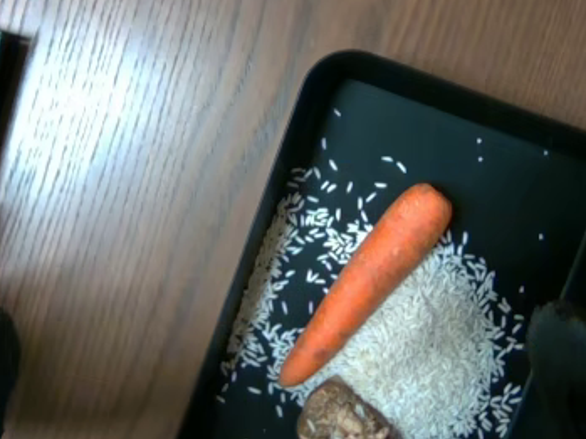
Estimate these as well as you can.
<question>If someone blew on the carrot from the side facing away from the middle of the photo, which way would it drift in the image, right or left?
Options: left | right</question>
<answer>left</answer>
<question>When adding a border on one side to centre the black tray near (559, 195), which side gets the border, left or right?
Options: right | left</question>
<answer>right</answer>
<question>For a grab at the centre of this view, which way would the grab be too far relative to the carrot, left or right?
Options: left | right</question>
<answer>left</answer>
